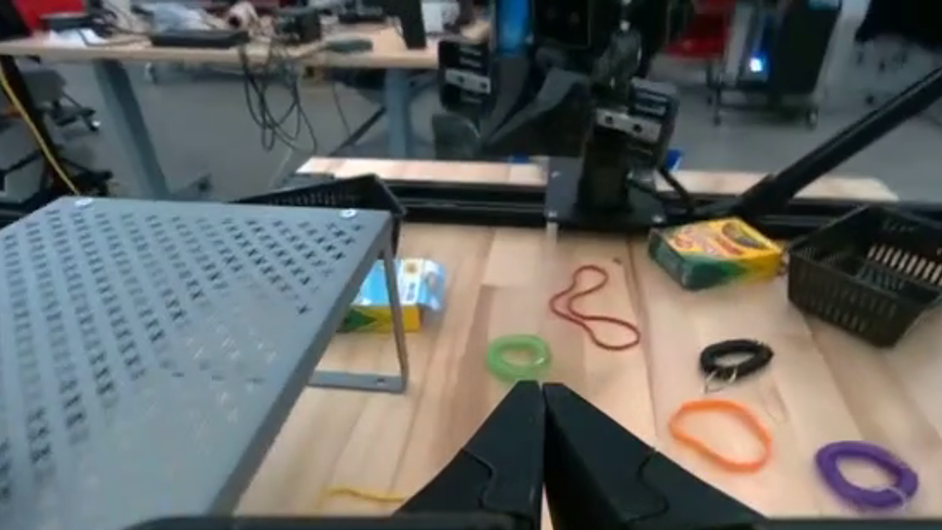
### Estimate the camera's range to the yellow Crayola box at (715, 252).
0.51 m.

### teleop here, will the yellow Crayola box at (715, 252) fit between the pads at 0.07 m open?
No.

